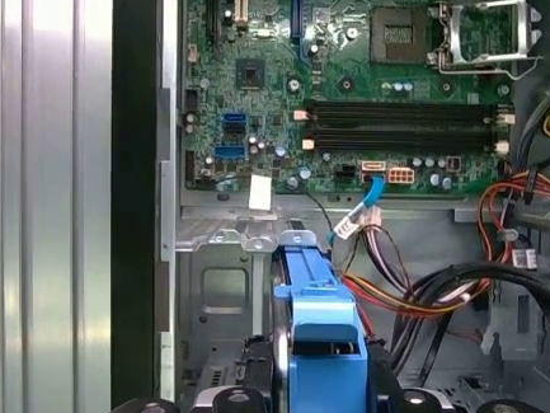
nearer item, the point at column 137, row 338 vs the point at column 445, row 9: point at column 137, row 338
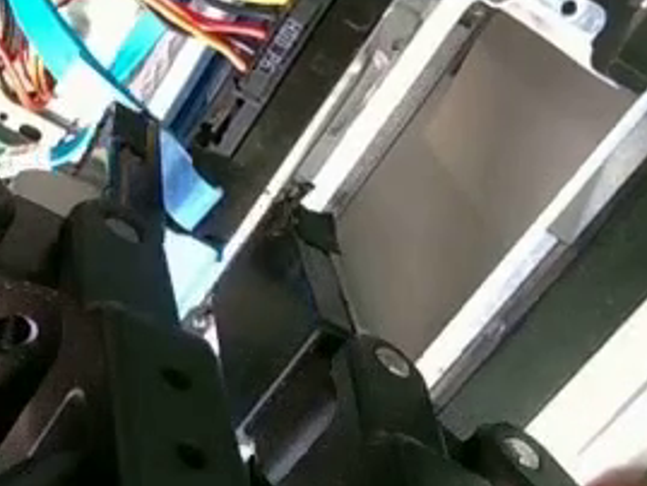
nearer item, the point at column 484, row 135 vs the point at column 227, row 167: point at column 227, row 167
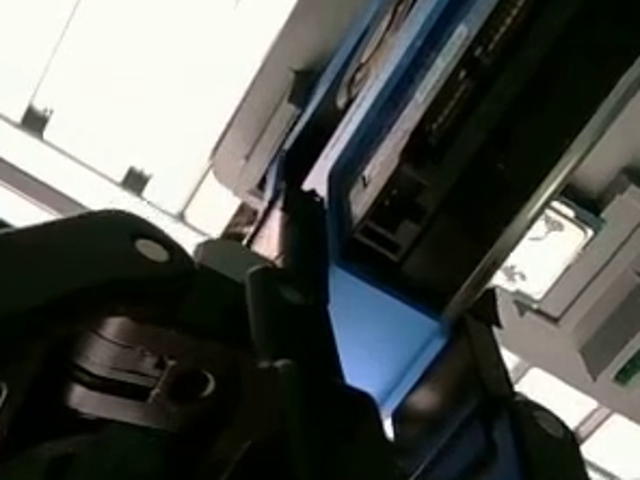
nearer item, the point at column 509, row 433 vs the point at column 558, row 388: point at column 509, row 433
